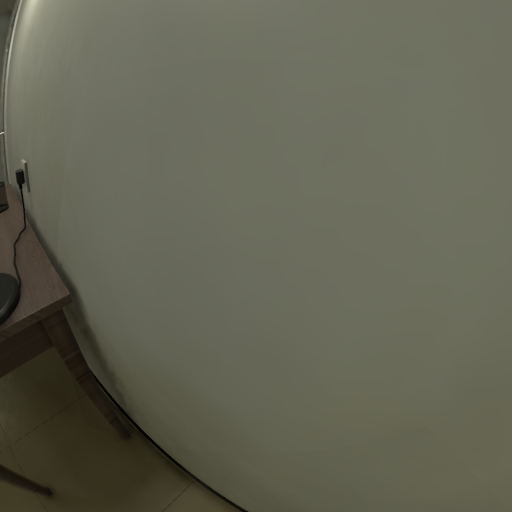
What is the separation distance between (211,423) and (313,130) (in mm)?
291

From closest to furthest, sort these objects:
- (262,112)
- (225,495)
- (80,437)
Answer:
1. (262,112)
2. (225,495)
3. (80,437)

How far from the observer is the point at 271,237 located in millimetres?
107

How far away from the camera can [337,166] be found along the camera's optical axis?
0.08 meters

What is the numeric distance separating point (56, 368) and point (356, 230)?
1385 mm

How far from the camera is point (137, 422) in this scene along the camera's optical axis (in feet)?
2.22

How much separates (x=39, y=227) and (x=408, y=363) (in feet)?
2.46

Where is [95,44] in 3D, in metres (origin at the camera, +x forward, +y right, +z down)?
(0.130, -0.138, -0.182)

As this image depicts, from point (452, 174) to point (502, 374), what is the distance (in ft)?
0.29

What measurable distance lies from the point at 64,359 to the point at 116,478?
0.61 m

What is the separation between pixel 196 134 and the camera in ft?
0.36

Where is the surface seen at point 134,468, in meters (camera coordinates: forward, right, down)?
(0.618, -0.450, 0.787)

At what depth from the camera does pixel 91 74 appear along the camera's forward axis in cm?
14.4

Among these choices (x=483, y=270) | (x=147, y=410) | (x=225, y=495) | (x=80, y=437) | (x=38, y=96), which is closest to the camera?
(x=483, y=270)

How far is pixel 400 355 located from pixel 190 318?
133 millimetres

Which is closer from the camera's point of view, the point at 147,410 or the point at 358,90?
the point at 358,90

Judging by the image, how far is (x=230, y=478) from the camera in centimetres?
34.3

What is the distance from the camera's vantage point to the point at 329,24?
0.195 ft

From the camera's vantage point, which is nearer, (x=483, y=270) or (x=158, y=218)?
(x=483, y=270)

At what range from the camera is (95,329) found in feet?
1.29

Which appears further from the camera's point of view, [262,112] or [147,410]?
[147,410]

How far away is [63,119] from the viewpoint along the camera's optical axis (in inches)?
7.93

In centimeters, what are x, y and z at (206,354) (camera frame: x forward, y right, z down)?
(17.6, -3.7, 7.3)
